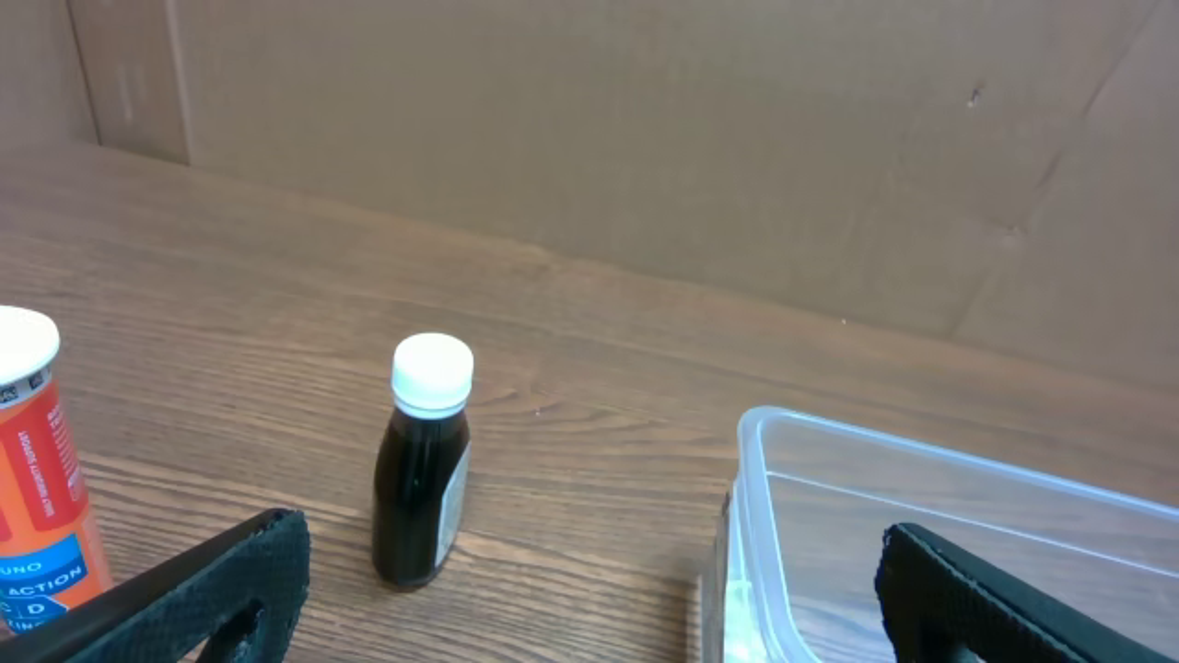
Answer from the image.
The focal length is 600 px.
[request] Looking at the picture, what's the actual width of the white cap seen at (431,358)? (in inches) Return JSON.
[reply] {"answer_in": 1.1}
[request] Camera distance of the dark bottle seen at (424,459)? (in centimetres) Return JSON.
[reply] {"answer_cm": 22.8}
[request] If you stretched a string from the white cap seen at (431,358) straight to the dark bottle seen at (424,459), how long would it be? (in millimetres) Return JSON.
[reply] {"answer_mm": 39}
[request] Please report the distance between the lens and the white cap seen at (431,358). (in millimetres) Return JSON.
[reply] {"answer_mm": 223}
